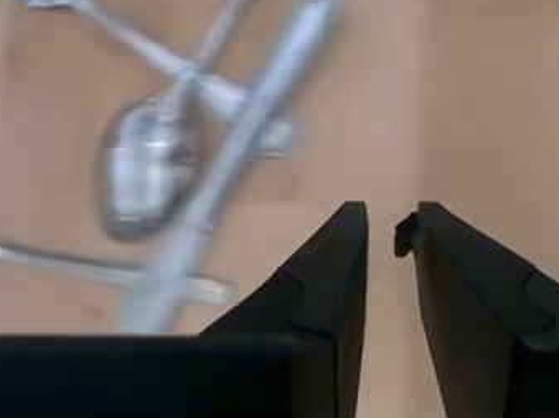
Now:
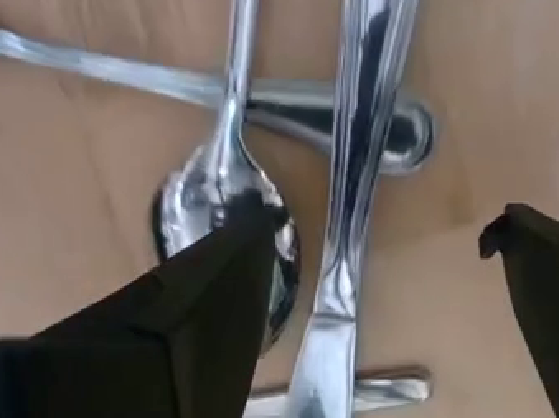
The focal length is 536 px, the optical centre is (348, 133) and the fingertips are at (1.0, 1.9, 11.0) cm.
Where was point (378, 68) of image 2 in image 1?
[275, 90]
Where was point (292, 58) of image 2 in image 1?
[233, 69]
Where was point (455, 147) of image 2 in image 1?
[304, 153]
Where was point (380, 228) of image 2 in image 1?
[242, 186]
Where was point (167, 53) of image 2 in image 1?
[167, 40]
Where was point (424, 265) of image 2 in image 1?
[258, 219]
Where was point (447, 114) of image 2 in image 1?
[307, 133]
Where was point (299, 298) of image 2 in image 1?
[176, 215]
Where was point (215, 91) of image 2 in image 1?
[182, 70]
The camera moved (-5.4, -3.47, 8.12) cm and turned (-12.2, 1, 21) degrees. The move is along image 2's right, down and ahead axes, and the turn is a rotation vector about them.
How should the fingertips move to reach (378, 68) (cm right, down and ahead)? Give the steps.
Match in image 1: (275, 90)
Lens distortion: small
Corrected for the turn = (275, 90) rotated by (12.2, -1, -21) degrees = (231, 6)
Disparity in x = 231 - 378 = -147 px
Pixels from centre = 231 - 348 = -117 px
Depth = (focal length × move right - pixels from centre × move ahead) / disparity = (536 × (-5.4) - (-117) × 8.12) / (-147) = (-2894.4 - (-950.04)) / (-147) = -1944.36 / (-147) = 13.2 cm
Right of the camera = (x - centre x) × depth / focal length = (378 - 348) × 13.2 / 536 = 0.7 cm
Down from the camera = (y - centre y) × depth / focal length = (68 - 133) × 13.2 / 536 = -1.6 cm
Offset = (right, down, depth) - fingertips = (0.7, -1.6, 13.2) - (1.0, 1.9, 11.0) = (-0.3, -3.5, 2.2) cm
Between the fingers? no
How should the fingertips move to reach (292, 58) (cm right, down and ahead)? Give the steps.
Match in image 1: (233, 69)
Lens distortion: small
Corrected for the turn = (233, 69) rotated by (12.2, -1, -21) degrees = (181, 1)
Disparity in x = 181 - 292 = -111 px
Pixels from centre = 181 - 348 = -167 px
Depth = (focal length × move right - pixels from centre × move ahead) / disparity = (536 × (-5.4) - (-167) × 8.12) / (-111) = (-2894.4 - (-1356.04)) / (-111) = -1538.36 / (-111) = 13.9 cm
Right of the camera = (x - centre x) × depth / focal length = (292 - 348) × 13.9 / 536 = -1.5 cm
Down from the camera = (y - centre y) × depth / focal length = (58 - 133) × 13.9 / 536 = -1.9 cm
Offset = (right, down, depth) - fingertips = (-1.5, -1.9, 13.9) - (1.0, 1.9, 11.0) = (-2.5, -3.8, 2.9) cm
Between the fingers? no
